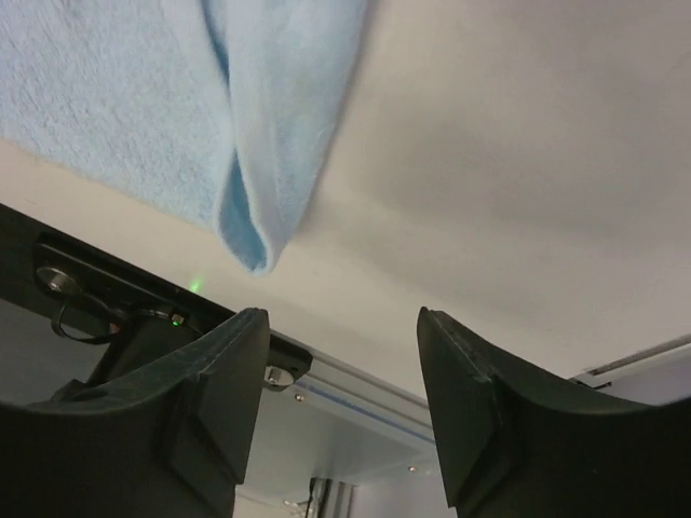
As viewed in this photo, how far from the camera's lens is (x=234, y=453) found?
0.350ft

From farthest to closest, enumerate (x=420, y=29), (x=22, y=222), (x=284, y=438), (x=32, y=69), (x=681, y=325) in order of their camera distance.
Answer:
(x=284, y=438)
(x=22, y=222)
(x=681, y=325)
(x=32, y=69)
(x=420, y=29)

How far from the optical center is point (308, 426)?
1.382 feet

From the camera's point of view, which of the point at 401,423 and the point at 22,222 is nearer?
the point at 22,222

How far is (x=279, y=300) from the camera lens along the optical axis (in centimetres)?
26.7

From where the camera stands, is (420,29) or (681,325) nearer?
(420,29)

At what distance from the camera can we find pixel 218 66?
0.159 meters

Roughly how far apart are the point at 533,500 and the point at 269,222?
13.9cm

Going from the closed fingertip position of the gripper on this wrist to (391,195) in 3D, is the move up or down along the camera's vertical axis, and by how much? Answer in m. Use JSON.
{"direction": "up", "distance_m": 0.046}

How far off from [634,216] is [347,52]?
0.131 meters

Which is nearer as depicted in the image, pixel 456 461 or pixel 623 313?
pixel 456 461

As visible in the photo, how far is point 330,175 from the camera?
18.6cm

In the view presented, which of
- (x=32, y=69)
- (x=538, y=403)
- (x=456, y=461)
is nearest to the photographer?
(x=538, y=403)

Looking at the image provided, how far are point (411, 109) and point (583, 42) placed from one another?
57 millimetres

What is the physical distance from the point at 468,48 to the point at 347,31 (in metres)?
0.040

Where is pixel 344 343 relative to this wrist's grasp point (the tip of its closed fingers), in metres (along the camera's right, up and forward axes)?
(0.004, -0.040, 0.140)

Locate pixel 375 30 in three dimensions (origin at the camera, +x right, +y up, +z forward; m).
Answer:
(0.010, 0.074, 0.138)

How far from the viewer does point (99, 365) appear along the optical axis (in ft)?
0.827

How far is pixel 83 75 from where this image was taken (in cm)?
17.2

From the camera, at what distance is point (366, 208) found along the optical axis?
0.645ft

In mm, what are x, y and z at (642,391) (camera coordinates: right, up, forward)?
(197, -88, 276)

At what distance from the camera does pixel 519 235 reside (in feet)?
0.623

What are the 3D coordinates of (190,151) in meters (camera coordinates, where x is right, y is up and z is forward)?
(-0.069, 0.048, 0.192)

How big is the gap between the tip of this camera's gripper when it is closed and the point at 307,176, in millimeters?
65

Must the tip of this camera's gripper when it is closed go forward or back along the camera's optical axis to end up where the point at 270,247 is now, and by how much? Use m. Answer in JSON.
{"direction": "forward", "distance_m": 0.031}

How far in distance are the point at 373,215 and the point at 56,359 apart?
39.7 cm

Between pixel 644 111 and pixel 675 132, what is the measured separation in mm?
14
